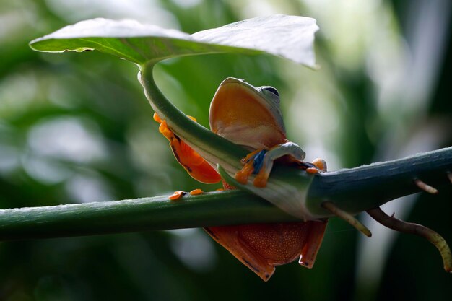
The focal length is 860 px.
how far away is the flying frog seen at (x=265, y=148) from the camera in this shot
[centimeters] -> 27.4 centimeters
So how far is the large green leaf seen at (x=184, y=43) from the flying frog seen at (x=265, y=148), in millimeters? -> 56 millimeters
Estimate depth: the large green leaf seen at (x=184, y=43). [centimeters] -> 23.3 centimeters
